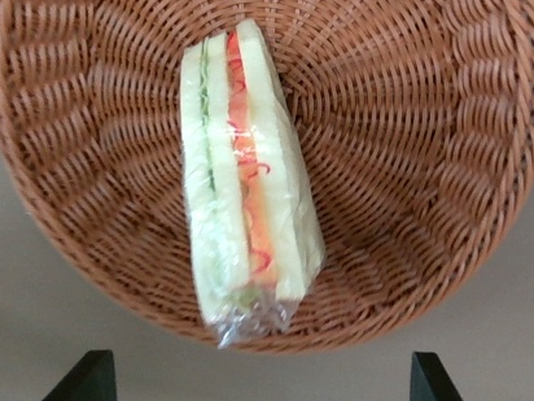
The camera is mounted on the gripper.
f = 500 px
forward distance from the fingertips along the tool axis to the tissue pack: Tissue pack not visible.
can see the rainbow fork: No.
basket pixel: <430, 74>
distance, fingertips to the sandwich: 9 cm.
